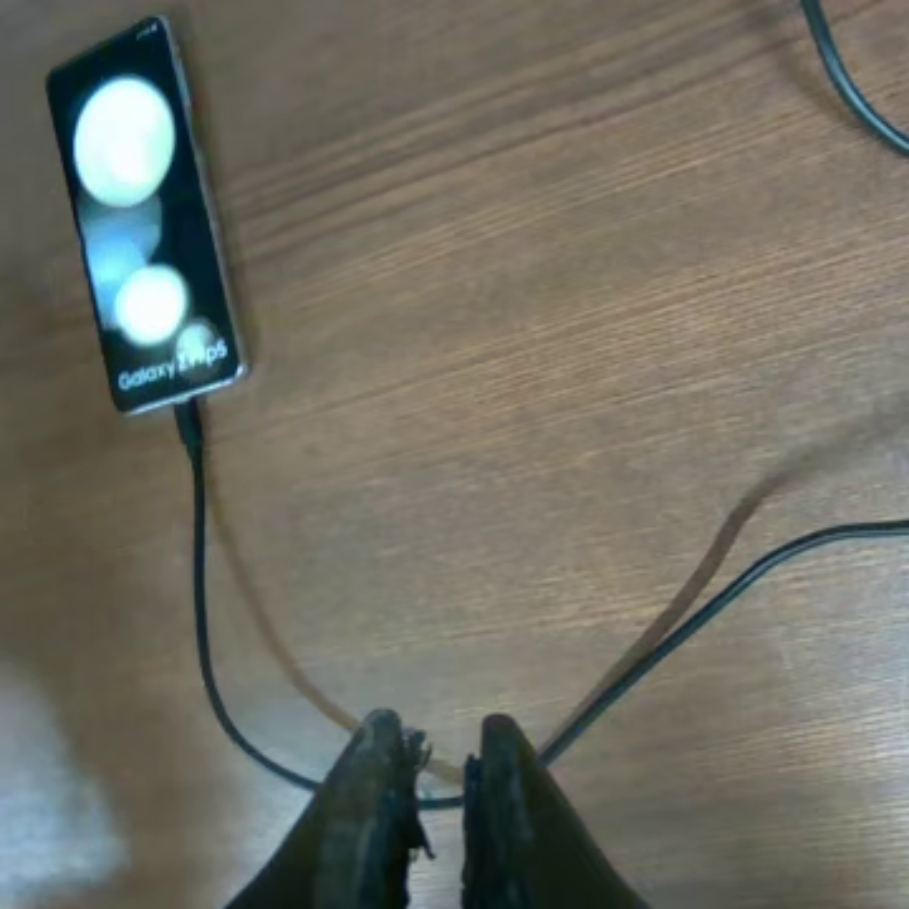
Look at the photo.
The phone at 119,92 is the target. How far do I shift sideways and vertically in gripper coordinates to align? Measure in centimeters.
Go 14.9 centimetres to the left and 6.7 centimetres up.
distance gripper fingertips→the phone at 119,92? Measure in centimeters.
About 36.4 centimetres from the phone at 119,92.
